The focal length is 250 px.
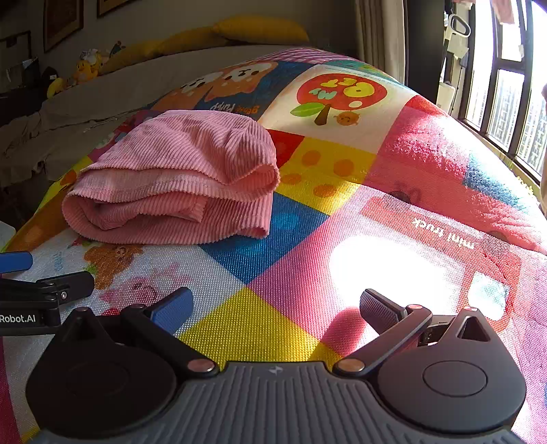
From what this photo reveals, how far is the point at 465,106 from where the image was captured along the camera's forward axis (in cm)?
223.3

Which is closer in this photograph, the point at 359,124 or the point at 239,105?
the point at 359,124

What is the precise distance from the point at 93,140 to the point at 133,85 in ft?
1.80

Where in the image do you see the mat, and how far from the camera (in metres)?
(307,239), 0.197 metres

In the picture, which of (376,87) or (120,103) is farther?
(120,103)

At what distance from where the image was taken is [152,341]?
0.216 feet

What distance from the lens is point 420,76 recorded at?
2.545 feet

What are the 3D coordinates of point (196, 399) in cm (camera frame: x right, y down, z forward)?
(-1.6, 3.5, 4.2)

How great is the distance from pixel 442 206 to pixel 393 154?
79 mm

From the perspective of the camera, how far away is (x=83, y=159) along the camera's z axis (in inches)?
21.99

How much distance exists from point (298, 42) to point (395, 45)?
0.44m

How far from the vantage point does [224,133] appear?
0.794 ft

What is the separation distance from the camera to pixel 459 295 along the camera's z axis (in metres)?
0.14

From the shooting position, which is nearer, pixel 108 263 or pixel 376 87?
pixel 108 263

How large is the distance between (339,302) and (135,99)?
149.5 centimetres

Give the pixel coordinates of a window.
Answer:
[505, 79]

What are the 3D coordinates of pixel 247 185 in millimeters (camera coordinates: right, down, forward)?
(-23, -37, 208)

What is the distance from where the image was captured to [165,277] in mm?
167

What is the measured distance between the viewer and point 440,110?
0.27 metres
